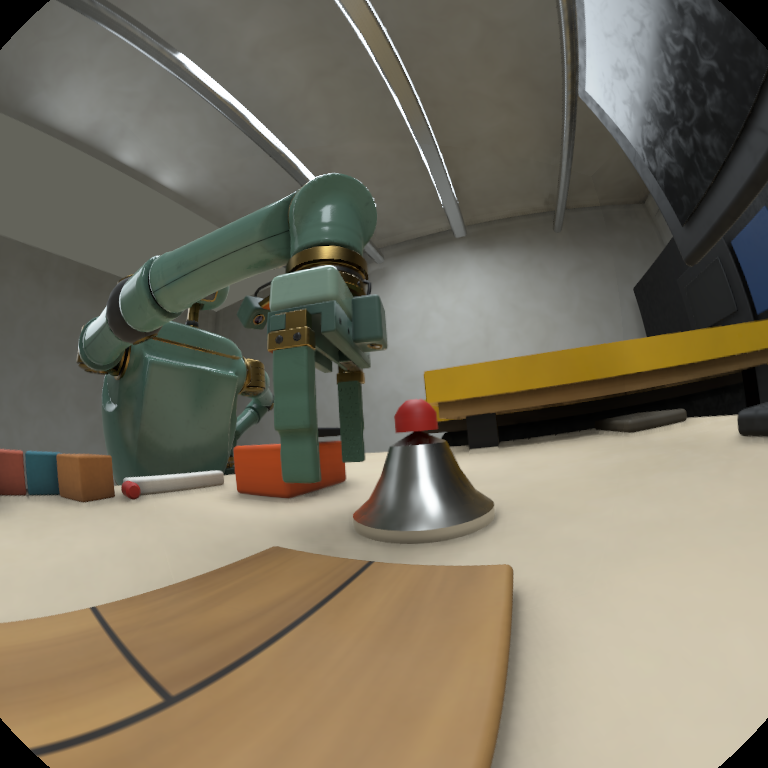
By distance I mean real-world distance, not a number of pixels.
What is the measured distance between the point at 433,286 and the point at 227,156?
8.514ft

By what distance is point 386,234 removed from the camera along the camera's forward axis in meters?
3.469

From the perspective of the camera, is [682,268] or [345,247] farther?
[682,268]

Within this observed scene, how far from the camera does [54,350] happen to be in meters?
2.192

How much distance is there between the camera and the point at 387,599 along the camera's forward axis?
7.7 centimetres

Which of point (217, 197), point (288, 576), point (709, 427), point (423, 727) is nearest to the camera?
point (423, 727)

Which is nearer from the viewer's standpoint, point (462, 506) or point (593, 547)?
point (593, 547)

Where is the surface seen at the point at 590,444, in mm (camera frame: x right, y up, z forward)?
(369, -108, 455)

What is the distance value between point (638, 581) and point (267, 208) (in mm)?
339

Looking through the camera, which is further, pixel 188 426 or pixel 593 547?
pixel 188 426

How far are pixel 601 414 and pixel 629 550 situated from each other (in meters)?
1.098

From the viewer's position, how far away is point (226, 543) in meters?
0.156

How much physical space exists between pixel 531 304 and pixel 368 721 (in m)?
3.449

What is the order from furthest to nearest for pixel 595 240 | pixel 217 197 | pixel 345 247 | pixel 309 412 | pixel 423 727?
pixel 595 240 > pixel 217 197 > pixel 345 247 > pixel 309 412 > pixel 423 727

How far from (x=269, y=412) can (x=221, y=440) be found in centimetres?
361.6

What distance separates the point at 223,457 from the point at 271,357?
3.746 meters

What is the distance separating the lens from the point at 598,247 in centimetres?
267.7

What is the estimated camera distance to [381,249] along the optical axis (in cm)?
375.0

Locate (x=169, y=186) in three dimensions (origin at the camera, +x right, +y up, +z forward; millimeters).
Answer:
(-2061, 1898, 2003)

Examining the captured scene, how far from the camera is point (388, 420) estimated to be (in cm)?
343.6

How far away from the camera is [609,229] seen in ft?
8.601

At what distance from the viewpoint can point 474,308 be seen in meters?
3.199

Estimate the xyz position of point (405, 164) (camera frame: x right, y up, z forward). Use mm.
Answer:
(200, 2038, 2341)
